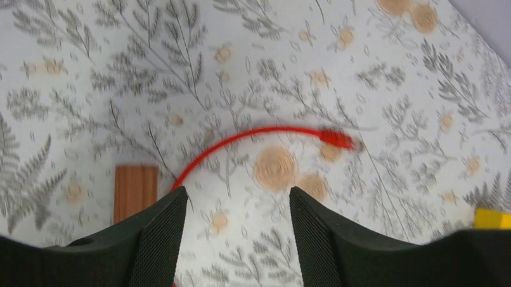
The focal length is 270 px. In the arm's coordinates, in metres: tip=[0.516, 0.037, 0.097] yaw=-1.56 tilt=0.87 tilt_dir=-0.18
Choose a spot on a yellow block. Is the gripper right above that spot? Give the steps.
Yellow block: at (491, 220)
Going straight down, the gripper lands at: (219, 174)
Gap right in the picture ≈ 0.273 m
Gap up in the picture ≈ -0.048 m
Picture right, in the arm's axes = (cos(yaw), sin(yaw)) = (cos(-1.56), sin(-1.56)) = (0.011, -1.000)
Picture up, in the arm's axes = (-sin(yaw), cos(yaw)) = (1.000, 0.011)
Move = gap right · picture right + gap up · picture up = 0.273 · (0.011, -1.000) + (-0.048) · (1.000, 0.011) = (-0.045, -0.274) m
Target = tip + move = (0.516, 0.037) + (-0.045, -0.274) = (0.471, -0.237) m
Distance to move = √((-0.045)² + (-0.274)²) = 0.278 m
Lined up (within 0.02 m)? 0.278 ≥ 0.02, so no
